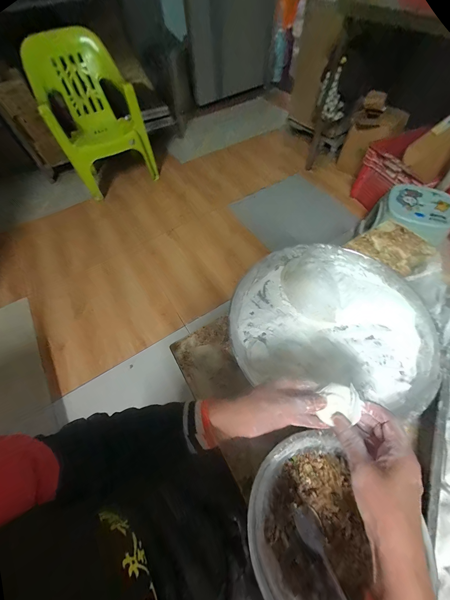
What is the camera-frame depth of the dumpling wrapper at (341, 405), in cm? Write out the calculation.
Edges: (316, 411), (362, 411)
Physical size across the line of sight ≈ 5.8 cm
Apparent size = 362 − 316 = 46 px
Focal length ≈ 230 px
Depth = focal length × physical size / apparent size = 230 × 5.8 / 46 = 29.0 cm
